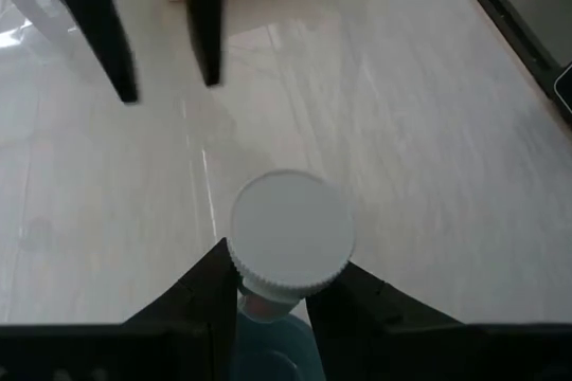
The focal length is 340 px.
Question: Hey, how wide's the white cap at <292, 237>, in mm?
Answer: Edge to edge, the white cap at <292, 237> spans 28 millimetres.

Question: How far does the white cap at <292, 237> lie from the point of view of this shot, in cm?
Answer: From where the picture was taken, the white cap at <292, 237> is about 7.6 centimetres away.

